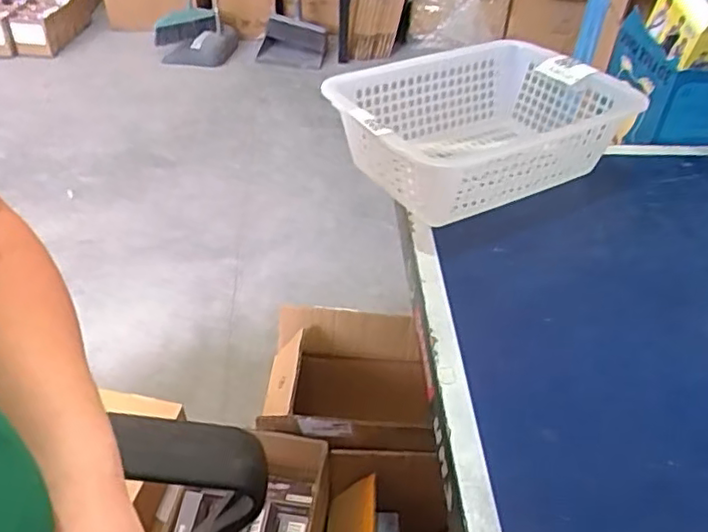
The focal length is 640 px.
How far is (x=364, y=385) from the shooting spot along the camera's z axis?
1.208 meters

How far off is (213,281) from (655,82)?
1.211 m

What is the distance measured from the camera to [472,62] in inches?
27.33

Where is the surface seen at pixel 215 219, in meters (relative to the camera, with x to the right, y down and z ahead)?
(-0.408, -0.137, 1.896)

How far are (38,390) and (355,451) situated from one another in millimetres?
760

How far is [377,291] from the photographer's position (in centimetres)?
169.2

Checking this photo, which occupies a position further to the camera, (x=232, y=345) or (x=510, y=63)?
(x=232, y=345)

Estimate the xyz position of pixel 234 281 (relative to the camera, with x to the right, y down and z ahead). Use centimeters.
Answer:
(-31.3, 4.1, 168.6)

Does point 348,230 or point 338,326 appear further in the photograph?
point 348,230

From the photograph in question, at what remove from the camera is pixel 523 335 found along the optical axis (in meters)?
0.483

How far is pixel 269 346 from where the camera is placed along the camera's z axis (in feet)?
4.914

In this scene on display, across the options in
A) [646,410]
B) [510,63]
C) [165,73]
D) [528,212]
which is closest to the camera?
[646,410]

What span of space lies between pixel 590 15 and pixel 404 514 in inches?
35.27

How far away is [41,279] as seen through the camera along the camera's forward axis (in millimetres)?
337

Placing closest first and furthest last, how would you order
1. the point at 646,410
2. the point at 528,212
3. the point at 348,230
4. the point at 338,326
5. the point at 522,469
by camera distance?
the point at 522,469, the point at 646,410, the point at 528,212, the point at 338,326, the point at 348,230

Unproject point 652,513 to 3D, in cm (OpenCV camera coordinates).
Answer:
(17.5, 14.5, 37.7)

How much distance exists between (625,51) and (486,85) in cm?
20.8

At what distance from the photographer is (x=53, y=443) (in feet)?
0.843

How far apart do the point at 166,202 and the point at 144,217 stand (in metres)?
0.083

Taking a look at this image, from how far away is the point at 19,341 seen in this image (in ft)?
0.982

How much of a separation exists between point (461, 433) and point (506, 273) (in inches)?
6.97

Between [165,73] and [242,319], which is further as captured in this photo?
[165,73]

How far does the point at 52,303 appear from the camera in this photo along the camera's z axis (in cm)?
33.1
